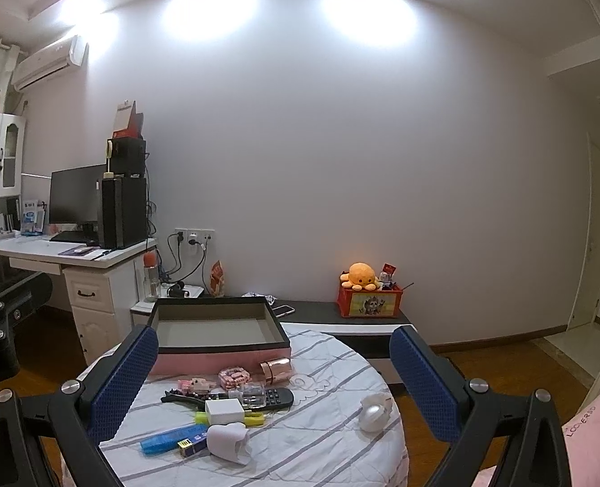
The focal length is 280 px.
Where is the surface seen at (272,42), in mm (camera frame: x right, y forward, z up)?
(-124, 1279, 1152)

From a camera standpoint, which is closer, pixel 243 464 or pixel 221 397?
pixel 243 464

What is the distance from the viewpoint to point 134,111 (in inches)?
44.57

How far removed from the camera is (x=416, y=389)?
0.280 feet

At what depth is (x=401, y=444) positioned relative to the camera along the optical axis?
0.30 metres

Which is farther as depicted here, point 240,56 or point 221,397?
point 240,56

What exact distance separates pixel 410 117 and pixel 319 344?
4.552 ft

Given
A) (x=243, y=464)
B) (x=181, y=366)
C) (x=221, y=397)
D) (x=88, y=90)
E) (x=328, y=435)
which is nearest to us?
(x=243, y=464)

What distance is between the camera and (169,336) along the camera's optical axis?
20.99 inches

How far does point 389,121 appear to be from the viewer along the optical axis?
1397 mm

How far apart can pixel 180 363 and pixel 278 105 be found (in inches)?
52.95

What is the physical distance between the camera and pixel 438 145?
142.9 cm

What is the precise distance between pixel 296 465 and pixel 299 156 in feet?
4.49

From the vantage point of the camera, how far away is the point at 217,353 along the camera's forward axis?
0.43 meters

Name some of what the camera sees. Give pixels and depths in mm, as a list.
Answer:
- black remote (272, 397): 383 mm
- pink toy (234, 377): 411 mm
- orange plush (361, 275): 1353 mm
- low dark bench (316, 313): 1412 mm
- rose-gold cylinder (275, 369): 432 mm

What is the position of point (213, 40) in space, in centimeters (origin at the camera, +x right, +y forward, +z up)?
(-47.6, 125.5, 120.9)

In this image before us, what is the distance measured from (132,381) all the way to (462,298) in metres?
1.95

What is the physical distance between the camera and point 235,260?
151.2cm
